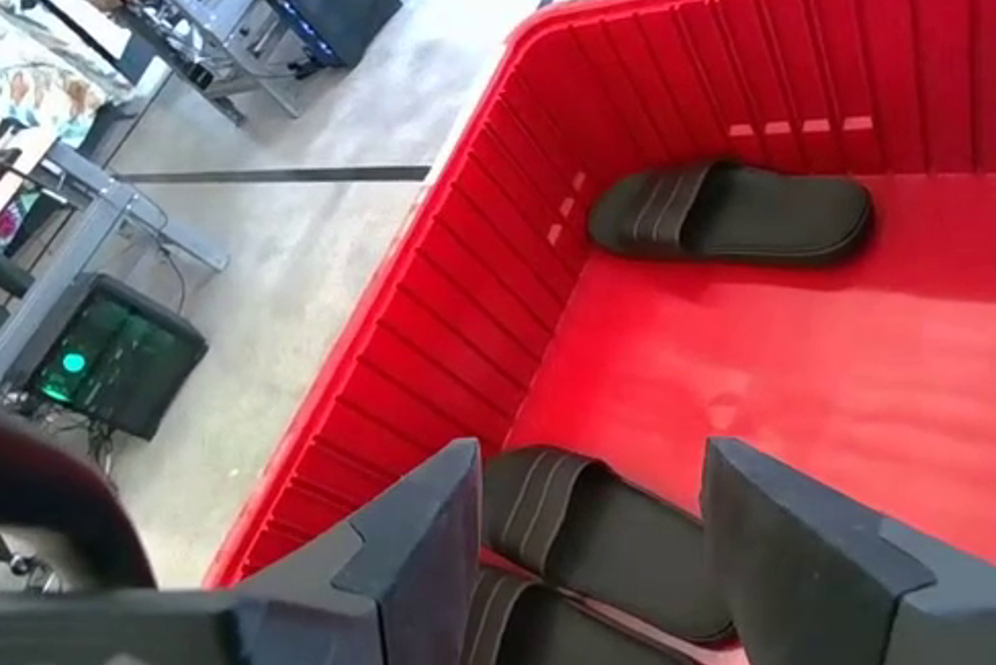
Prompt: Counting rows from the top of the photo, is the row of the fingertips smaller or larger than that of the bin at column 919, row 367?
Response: The row number is larger for the fingertips.

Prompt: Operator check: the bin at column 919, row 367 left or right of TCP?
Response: The bin at column 919, row 367? right.

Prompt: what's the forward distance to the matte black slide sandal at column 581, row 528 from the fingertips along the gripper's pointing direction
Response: 33.9 centimetres or so.

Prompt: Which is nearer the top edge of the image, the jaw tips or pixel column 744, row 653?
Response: The jaw tips are closer to the top edge than pixel column 744, row 653.

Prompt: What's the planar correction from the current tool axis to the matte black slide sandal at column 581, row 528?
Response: Shift 2.6 centimetres to the right and 24.7 centimetres down.

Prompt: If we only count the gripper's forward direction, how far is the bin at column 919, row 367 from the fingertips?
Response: Estimated 34.0 centimetres.

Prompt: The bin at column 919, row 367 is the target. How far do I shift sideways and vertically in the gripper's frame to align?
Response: The alignment correction needed for the bin at column 919, row 367 in the end effector's frame is 26.2 centimetres to the right and 11.4 centimetres down.

